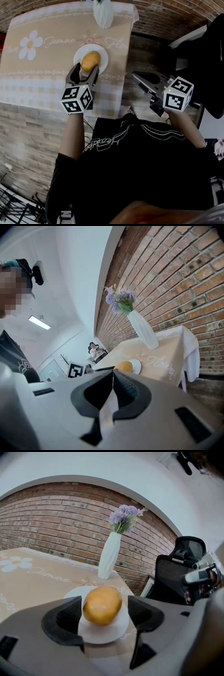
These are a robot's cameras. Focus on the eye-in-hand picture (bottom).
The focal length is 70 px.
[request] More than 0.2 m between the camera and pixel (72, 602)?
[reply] no
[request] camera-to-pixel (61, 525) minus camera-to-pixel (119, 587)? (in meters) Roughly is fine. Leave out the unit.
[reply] 0.16
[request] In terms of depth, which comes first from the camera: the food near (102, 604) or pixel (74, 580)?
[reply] food near (102, 604)
